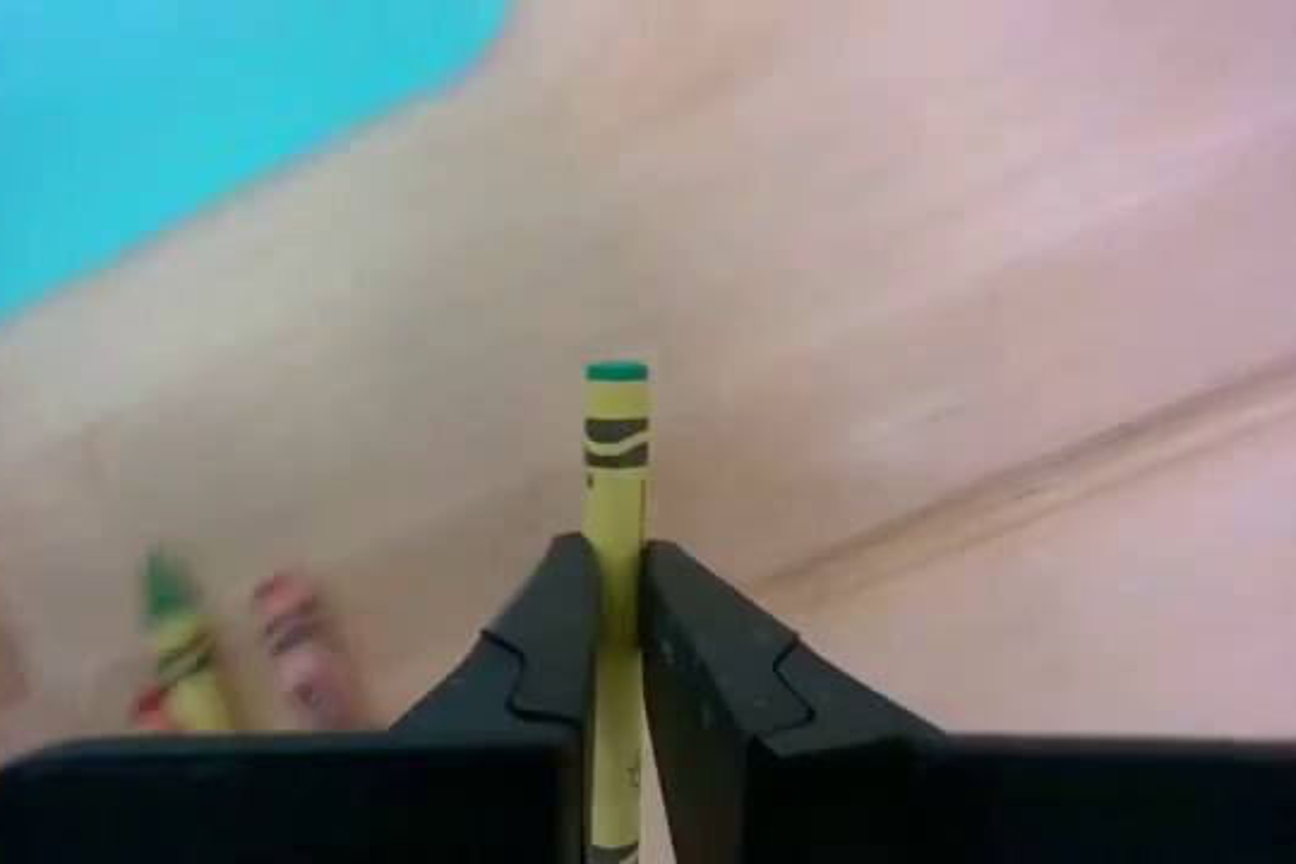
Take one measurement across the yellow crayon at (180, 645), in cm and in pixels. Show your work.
Real size ≈ 1.1 cm
Edge pixels: (153, 652), (211, 638)
Size in the image = √((211 - 153)² + (652 - 638)²) = 60 px
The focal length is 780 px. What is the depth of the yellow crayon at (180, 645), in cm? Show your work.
Depth = focal length · real size / size in the image = 780 · 1.1 / 60 = 14.3 cm
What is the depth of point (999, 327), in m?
0.124
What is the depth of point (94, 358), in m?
0.155
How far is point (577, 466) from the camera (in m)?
0.138
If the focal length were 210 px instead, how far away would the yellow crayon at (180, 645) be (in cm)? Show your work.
Depth = focal length · real size / size in the image = 210 · 1.1 / 60 = 3.9 cm
